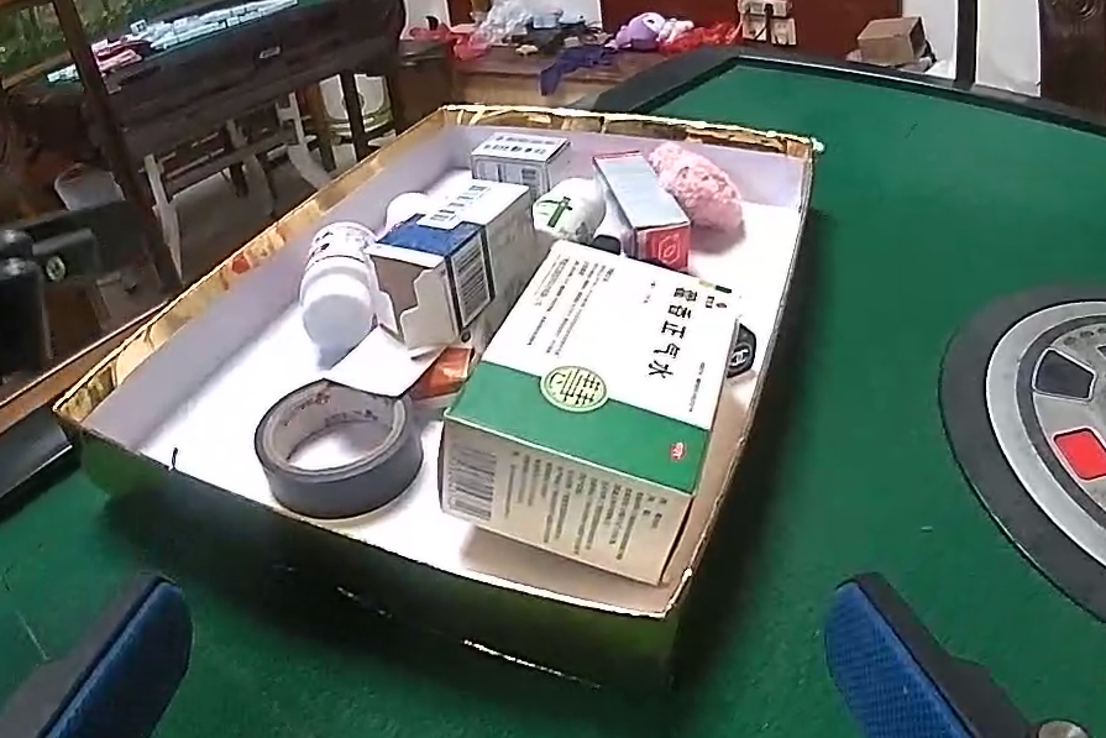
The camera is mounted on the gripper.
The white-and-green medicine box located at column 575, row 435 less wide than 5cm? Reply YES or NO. NO
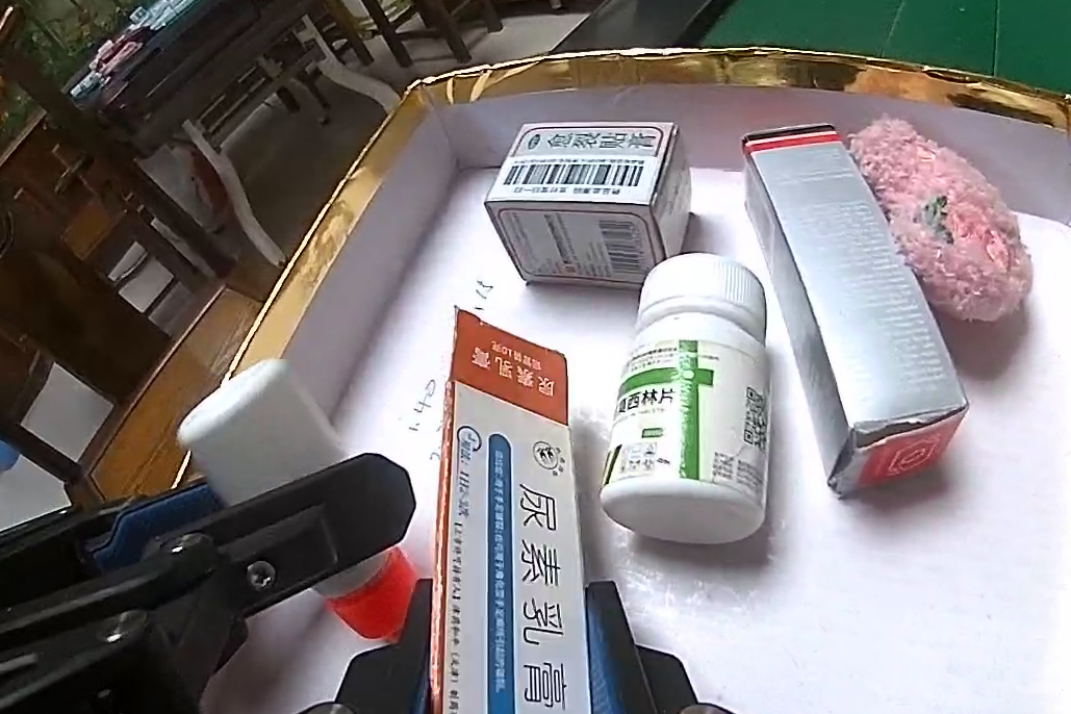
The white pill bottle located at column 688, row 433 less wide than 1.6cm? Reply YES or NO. NO
